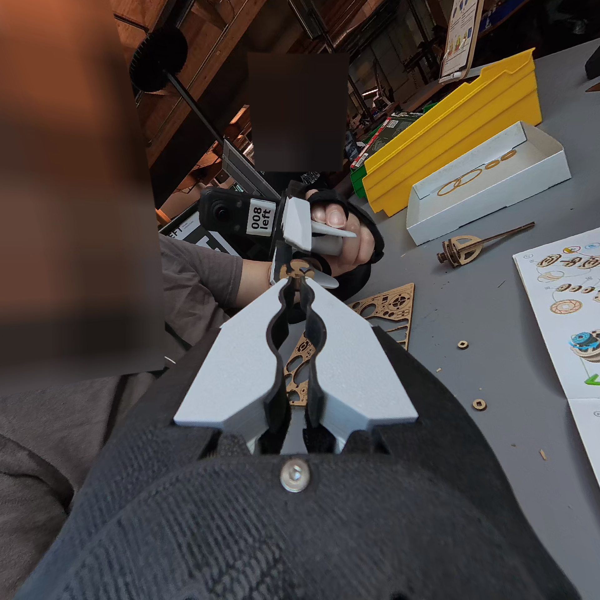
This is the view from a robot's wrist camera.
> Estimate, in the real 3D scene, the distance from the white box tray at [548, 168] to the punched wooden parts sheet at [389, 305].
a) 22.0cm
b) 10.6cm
a
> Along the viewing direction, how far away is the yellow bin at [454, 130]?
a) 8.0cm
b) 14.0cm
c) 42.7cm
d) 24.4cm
c
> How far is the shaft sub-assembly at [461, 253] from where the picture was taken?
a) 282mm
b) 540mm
a
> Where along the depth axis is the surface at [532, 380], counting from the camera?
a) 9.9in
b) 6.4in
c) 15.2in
b
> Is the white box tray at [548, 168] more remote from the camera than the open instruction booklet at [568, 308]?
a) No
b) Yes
b
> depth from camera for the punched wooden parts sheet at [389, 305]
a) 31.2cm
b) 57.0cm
a
